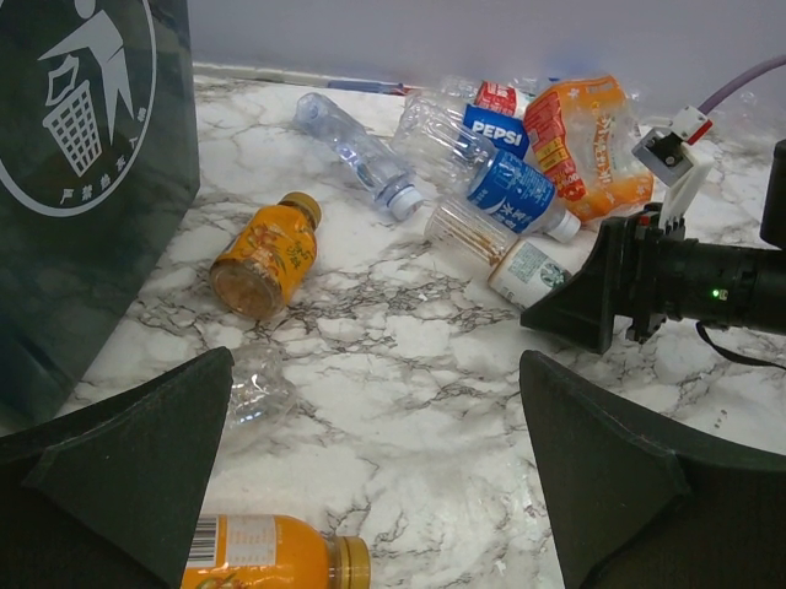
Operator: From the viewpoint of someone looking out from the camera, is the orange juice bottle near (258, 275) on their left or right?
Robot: left
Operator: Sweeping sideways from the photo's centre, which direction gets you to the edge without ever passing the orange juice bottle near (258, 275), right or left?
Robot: right
